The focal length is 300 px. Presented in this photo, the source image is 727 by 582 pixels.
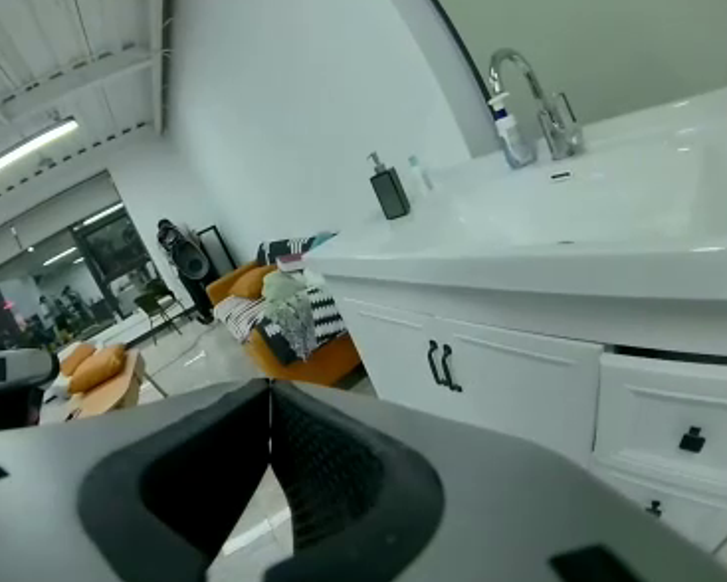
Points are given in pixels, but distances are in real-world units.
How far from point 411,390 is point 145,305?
11.928 feet

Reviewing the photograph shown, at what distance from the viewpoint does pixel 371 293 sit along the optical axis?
2.285ft

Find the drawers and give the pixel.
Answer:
(688, 434)

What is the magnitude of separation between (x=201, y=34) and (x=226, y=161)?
1081mm

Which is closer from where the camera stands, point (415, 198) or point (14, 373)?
point (14, 373)

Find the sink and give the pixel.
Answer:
(638, 198)

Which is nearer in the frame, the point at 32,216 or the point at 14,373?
the point at 14,373

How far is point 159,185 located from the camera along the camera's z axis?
3.327 meters

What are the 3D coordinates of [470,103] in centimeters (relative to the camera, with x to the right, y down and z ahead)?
(35.6, -54.7, 81.9)

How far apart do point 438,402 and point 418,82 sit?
862 millimetres

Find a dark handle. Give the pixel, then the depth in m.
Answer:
(444, 367), 0.611 m

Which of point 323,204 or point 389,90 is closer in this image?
point 389,90

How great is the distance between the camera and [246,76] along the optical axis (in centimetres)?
130.7

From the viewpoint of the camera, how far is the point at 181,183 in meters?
3.474

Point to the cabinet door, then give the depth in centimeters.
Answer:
[490, 375], 54.7 centimeters

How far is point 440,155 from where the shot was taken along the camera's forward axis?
88.6cm

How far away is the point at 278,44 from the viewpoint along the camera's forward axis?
3.292 feet

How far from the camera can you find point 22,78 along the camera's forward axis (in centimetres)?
94.7

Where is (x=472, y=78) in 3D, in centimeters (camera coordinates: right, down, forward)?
(38.6, -64.6, 82.1)

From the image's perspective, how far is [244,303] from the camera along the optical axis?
2.046 meters

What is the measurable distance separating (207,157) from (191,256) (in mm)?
1214
